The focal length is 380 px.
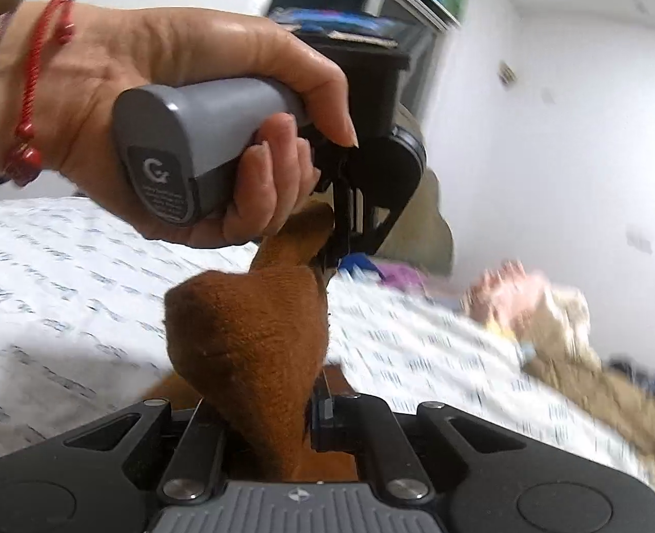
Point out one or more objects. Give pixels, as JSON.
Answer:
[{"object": "red cord bracelet", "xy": [29, 97]}]

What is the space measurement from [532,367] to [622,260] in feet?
5.57

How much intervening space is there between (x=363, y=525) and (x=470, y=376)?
0.46 m

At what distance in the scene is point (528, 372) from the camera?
51.9cm

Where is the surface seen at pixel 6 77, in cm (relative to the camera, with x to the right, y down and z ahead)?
(-9.8, -6.2, 7.6)

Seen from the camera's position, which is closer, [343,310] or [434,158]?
[343,310]

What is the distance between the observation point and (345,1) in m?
1.51

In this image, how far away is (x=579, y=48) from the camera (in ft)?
6.11

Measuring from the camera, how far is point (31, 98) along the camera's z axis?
0.08 metres

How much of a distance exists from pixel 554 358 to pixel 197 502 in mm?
630

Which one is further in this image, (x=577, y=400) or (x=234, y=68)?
(x=577, y=400)

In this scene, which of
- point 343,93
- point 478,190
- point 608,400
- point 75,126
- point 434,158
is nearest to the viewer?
point 75,126

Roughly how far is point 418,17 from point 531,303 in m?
1.65

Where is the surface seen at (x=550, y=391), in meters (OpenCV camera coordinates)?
(0.317, 0.167, 0.450)

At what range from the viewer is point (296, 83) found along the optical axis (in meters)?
0.14

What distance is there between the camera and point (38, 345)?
22.1cm

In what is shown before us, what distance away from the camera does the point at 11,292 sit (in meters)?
0.26

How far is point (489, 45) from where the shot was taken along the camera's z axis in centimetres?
203.5
